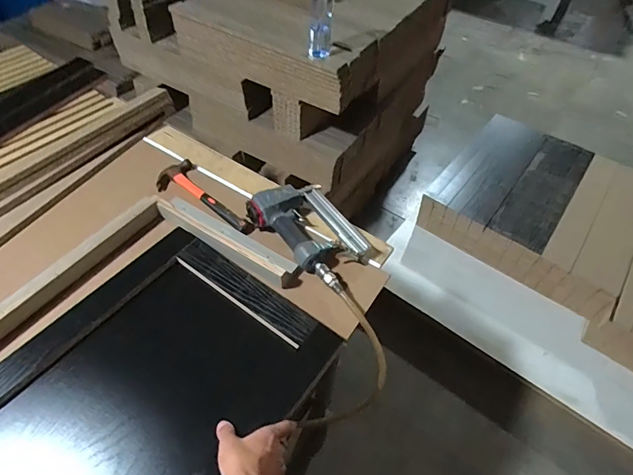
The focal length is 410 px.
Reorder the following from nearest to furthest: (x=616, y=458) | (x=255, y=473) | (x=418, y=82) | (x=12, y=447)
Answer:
(x=255, y=473) < (x=12, y=447) < (x=616, y=458) < (x=418, y=82)

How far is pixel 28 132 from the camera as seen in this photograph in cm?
99.1

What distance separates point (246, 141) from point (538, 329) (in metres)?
1.285

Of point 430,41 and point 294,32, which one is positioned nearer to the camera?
point 294,32

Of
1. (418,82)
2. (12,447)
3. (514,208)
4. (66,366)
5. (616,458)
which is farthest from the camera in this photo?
(418,82)

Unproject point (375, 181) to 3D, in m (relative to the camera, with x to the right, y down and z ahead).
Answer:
(0.276, -0.265, 1.945)

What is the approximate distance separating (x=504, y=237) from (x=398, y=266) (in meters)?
0.435

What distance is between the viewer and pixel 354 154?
151.5cm

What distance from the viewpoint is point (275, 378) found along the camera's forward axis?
640mm

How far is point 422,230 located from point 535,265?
44.9cm

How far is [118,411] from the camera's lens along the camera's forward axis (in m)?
0.616

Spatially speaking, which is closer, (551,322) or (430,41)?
(551,322)

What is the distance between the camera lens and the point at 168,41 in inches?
59.06

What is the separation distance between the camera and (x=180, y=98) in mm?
1707

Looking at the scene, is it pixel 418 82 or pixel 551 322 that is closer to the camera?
pixel 551 322

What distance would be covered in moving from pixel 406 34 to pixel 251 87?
57.9cm

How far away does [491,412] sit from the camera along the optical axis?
1.421 m

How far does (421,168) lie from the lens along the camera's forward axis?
2295 mm

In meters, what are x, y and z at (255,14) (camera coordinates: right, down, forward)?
(-0.210, -0.768, 1.427)

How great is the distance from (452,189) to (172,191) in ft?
3.952

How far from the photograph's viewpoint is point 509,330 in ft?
4.934

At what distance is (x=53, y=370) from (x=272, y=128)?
1051mm

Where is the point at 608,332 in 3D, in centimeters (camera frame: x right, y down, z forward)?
(100.3, 32.5, 142.3)
